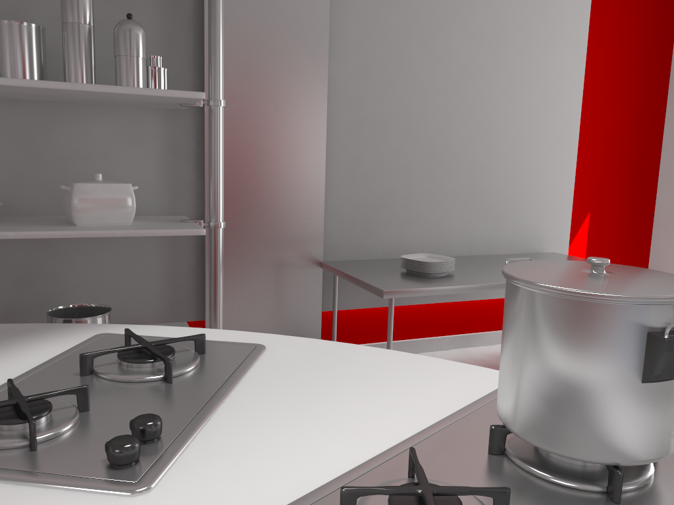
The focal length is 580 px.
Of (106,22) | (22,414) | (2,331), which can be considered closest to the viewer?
(22,414)

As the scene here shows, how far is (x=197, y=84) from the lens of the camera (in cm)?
270

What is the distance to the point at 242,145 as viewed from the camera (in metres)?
2.75

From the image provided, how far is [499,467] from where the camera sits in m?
0.60

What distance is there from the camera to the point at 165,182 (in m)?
2.71

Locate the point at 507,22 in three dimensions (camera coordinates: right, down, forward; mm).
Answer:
(957, -1298, 3283)

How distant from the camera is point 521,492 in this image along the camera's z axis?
1.82 ft

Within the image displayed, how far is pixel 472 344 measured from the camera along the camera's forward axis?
3.89m

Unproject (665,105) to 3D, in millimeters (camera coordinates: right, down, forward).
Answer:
(2395, -1072, 4252)

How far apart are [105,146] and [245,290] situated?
917mm

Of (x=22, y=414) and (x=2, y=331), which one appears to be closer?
(x=22, y=414)

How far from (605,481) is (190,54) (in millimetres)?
2561

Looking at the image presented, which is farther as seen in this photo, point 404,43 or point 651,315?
point 404,43

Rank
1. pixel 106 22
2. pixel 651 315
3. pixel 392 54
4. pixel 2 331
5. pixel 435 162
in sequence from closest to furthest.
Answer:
pixel 651 315
pixel 2 331
pixel 106 22
pixel 392 54
pixel 435 162

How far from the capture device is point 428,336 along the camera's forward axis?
3.77 meters

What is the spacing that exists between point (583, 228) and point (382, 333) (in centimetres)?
169

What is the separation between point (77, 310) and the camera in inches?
95.8

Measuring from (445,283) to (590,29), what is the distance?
95.4 inches

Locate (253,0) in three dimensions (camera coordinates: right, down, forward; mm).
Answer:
(-381, -1152, 2671)

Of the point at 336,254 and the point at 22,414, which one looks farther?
the point at 336,254

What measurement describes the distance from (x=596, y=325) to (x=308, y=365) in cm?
47

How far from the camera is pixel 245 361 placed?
892 mm

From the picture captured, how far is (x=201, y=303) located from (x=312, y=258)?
59 cm
